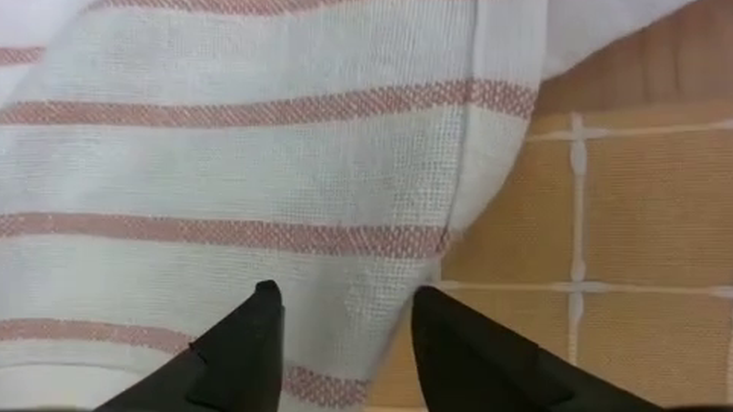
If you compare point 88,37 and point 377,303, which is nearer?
point 377,303

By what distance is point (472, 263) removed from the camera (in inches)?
5.01

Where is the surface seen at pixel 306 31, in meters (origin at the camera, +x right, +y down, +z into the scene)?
(-0.016, -0.047, 0.134)

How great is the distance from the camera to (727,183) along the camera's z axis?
0.396 feet

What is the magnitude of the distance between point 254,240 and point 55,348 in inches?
2.94

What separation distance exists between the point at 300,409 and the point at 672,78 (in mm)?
119

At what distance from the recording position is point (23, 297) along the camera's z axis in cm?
14.2

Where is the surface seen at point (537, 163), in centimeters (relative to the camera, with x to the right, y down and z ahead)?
(4.2, -1.0, 12.7)

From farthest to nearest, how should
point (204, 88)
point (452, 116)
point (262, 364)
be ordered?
point (204, 88) > point (452, 116) > point (262, 364)

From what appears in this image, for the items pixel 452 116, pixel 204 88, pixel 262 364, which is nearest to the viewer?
pixel 262 364

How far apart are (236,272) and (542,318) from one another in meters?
0.078

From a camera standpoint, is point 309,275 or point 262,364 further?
point 309,275

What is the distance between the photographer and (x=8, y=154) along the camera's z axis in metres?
0.147

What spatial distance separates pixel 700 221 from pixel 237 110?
118 mm

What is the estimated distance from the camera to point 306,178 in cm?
12.9

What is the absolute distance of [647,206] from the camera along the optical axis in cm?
12.3

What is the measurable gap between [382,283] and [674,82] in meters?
0.083

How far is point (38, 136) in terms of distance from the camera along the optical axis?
14.6 cm

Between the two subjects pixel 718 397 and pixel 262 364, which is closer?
pixel 262 364

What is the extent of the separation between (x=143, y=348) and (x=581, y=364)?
11.6cm

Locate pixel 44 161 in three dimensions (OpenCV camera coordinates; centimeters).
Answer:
(-10.0, -1.4, 14.5)

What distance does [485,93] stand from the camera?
112 mm

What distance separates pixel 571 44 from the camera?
0.397 ft
